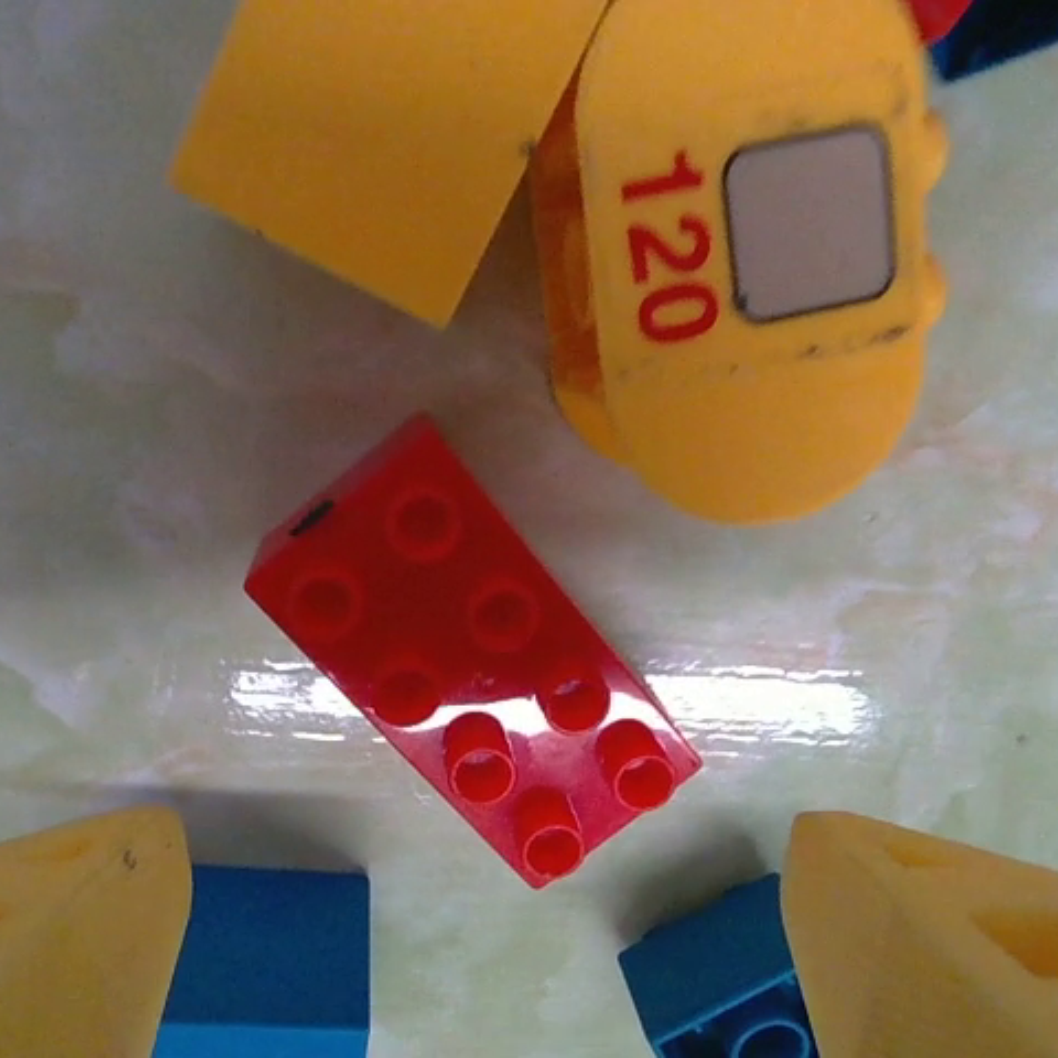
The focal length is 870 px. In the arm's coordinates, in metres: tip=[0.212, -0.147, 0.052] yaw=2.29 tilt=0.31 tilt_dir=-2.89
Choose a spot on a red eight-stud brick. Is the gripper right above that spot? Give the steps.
Red eight-stud brick: at (470, 644)
Spot straight below the gripper: (460, 710)
Offset right in the image ≈ 0.002 m
Offset up in the image ≈ 0.009 m
Image right, in the arm's axes = (cos(yaw), sin(yaw)) = (cos(2.29), sin(2.29)) = (-0.659, 0.752)
Image up, in the arm's axes = (-sin(yaw), cos(yaw)) = (-0.752, -0.659)
Move = offset right × image right + offset up × image up = 0.002 × (-0.659, 0.752) + 0.009 × (-0.752, -0.659) = (-0.008, -0.004) m
Goal = tip + move = (0.212, -0.147) + (-0.008, -0.004) = (0.204, -0.151) m
Distance to move = √((-0.008)² + (-0.004)²) = 0.009 m
Lined up (within 0.02 m)? 0.009 < 0.02, so yes
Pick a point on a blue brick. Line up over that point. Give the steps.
Blue brick: at (265, 959)
Spot straight below the gripper: (460, 710)
Offset right in the image ≈ -0.029 m
Offset up in the image ≈ -0.039 m
Image right, in the arm's axes = (cos(yaw), sin(yaw)) = (cos(2.29), sin(2.29)) = (-0.659, 0.752)
Image up, in the arm's axes = (-sin(yaw), cos(yaw)) = (-0.752, -0.659)
Move = offset right × image right + offset up × image up = -0.029 × (-0.659, 0.752) + (-0.039) × (-0.752, -0.659) = (0.048, 0.004) m
Goal = tip + move = (0.212, -0.147) + (0.048, 0.004) = (0.260, -0.143) m
Distance to move = √(0.048² + 0.004²) = 0.048 m
Already lined up (within 0.02 m)? 0.048 ≥ 0.02, so no
